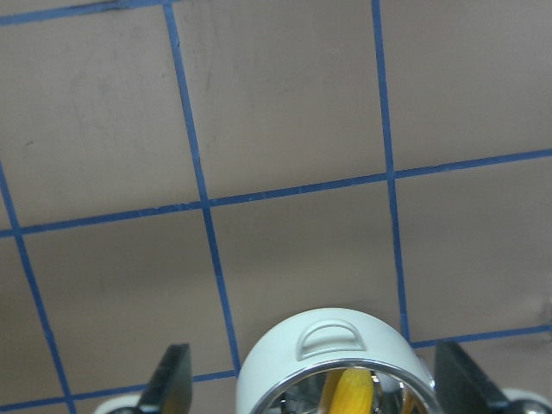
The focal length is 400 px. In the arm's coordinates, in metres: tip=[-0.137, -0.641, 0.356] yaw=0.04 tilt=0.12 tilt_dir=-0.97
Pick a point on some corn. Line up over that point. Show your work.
Corn: pixel (354, 396)
Going straight down, the gripper lands at: (270, 197)
Gap right in the image ≈ 0.090 m
Gap up in the image ≈ -0.223 m
Image right, in the arm's axes = (cos(yaw), sin(yaw)) = (cos(0.04), sin(0.04)) = (0.999, 0.040)
Image up, in the arm's axes = (-sin(yaw), cos(yaw)) = (-0.040, 0.999)
Move = gap right × image right + gap up × image up = 0.090 × (0.999, 0.040) + (-0.223) × (-0.040, 0.999) = (0.099, -0.219) m
Goal = tip + move = (-0.137, -0.641) + (0.099, -0.219) = (-0.038, -0.860) m
Length of the move = √(0.099² + (-0.219)²) = 0.240 m
Lined up already (within 0.02 m)? 0.240 ≥ 0.02, so no
